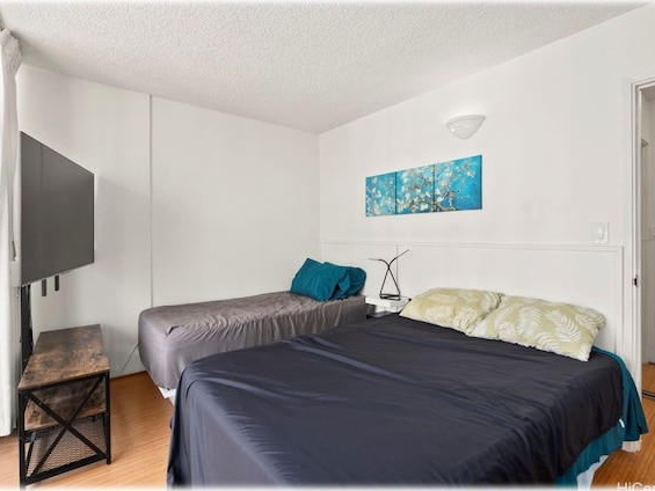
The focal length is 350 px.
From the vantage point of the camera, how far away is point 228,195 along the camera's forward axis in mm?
3727

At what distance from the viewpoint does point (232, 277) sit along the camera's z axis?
3.75 metres

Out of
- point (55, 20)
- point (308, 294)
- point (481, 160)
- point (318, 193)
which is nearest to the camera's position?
point (55, 20)

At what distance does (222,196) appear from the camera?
368cm

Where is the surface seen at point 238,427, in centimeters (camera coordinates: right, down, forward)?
(-30, 62, 121)

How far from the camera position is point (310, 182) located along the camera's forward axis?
14.2 feet

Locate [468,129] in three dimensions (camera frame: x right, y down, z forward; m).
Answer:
(1.09, -0.90, 2.69)

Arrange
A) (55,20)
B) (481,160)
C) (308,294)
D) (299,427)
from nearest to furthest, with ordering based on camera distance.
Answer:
(299,427) < (55,20) < (481,160) < (308,294)

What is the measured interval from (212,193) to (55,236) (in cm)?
167

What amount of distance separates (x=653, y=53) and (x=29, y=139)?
3309mm

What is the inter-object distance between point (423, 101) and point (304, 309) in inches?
84.3

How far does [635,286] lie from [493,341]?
0.86 m

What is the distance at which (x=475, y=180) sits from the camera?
9.01ft

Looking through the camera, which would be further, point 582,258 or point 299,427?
point 582,258

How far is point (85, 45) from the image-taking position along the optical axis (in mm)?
2367

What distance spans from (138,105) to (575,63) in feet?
11.1

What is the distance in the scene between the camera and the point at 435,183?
3044 mm

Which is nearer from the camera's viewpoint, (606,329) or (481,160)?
(606,329)

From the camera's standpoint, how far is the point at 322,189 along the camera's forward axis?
4.38 metres

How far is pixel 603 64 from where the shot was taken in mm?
2075

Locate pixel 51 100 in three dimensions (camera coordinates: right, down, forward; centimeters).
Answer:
(-214, -113, 282)

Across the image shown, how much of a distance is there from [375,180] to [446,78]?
45.4 inches
